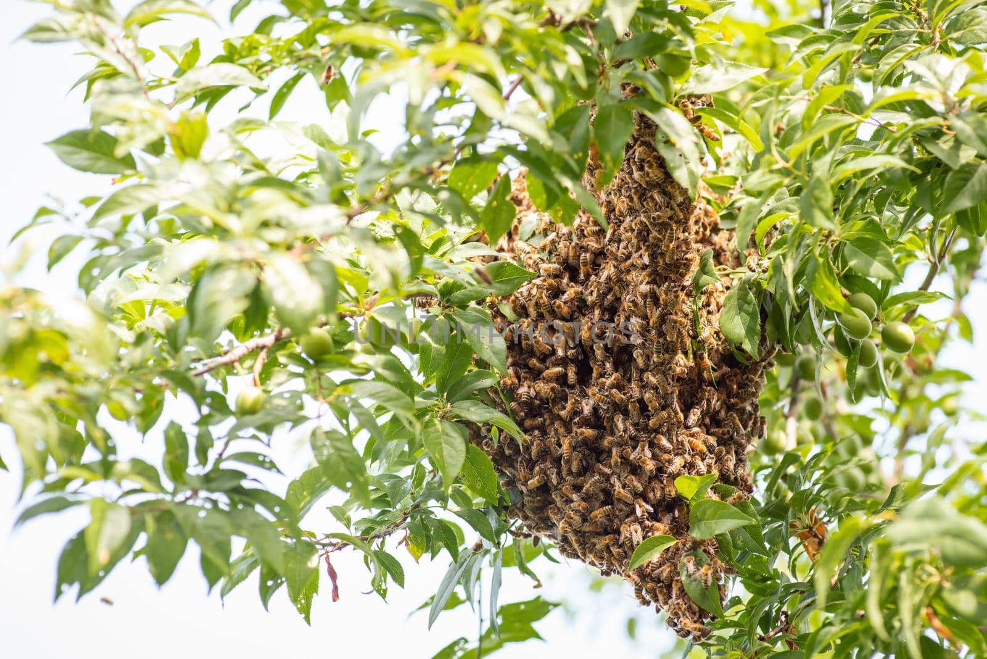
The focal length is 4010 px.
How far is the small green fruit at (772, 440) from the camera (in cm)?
375.5
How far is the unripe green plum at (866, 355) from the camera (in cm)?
345.3
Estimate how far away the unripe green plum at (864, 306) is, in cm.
337.9
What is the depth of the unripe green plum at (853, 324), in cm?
336.3
